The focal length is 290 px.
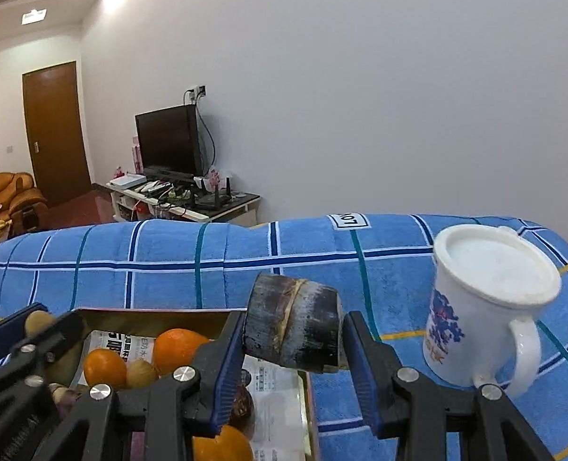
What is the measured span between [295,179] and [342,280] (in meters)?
1.211

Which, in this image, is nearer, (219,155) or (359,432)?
(359,432)

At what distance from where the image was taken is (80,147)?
340.5 cm

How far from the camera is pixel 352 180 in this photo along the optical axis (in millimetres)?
1236

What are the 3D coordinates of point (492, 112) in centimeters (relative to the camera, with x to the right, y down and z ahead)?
(72.5, -42.9, 76.2)

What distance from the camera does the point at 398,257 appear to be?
26.0 cm

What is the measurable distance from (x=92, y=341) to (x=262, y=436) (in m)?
0.175

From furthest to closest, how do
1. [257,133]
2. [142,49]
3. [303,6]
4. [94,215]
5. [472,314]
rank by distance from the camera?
[94,215] → [142,49] → [257,133] → [303,6] → [472,314]

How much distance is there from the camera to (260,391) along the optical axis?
184 millimetres

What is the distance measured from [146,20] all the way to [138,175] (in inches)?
53.28

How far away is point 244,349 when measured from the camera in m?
0.103

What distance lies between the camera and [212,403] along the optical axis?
65 mm

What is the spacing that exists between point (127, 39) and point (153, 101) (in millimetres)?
886

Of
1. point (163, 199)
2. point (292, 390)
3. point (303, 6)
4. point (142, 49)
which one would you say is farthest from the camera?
point (142, 49)

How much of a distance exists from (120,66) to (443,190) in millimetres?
2943

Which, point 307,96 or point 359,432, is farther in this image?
point 307,96

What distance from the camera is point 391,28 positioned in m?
0.867

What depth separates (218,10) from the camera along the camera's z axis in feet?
4.299

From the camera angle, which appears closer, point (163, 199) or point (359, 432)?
point (359, 432)

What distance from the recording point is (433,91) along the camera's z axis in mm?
880

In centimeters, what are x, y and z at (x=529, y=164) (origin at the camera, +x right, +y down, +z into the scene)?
(86.0, -24.9, 73.4)

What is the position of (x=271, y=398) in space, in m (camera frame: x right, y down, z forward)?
(-0.010, 0.116, 0.178)

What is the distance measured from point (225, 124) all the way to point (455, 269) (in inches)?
64.35
